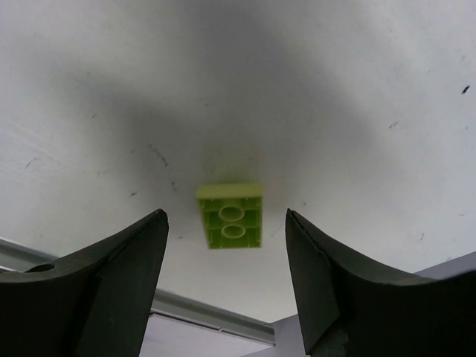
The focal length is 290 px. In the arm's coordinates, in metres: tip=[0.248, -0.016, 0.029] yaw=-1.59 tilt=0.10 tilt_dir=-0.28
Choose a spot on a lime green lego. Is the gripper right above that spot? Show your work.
Lime green lego: pixel (230, 206)
Going straight down, the gripper lands at: (225, 214)
Gap right in the picture ~ 0.002 m
Gap up in the picture ~ 0.007 m
Picture right, in the arm's axes = (cos(yaw), sin(yaw)) = (cos(-1.59), sin(-1.59)) = (-0.019, -1.000)
Picture up, in the arm's axes = (-sin(yaw), cos(yaw)) = (1.000, -0.019)
Move = gap right * picture right + gap up * picture up = 0.002 * (-0.019, -1.000) + 0.007 * (1.000, -0.019) = (0.007, -0.002) m
Goal = tip + move = (0.248, -0.016) + (0.007, -0.002) = (0.255, -0.018) m
Distance to move = sqrt(0.007**2 + (-0.002)**2) = 0.007 m
Lined up (within 0.02 m)? 0.007 < 0.02, so yes
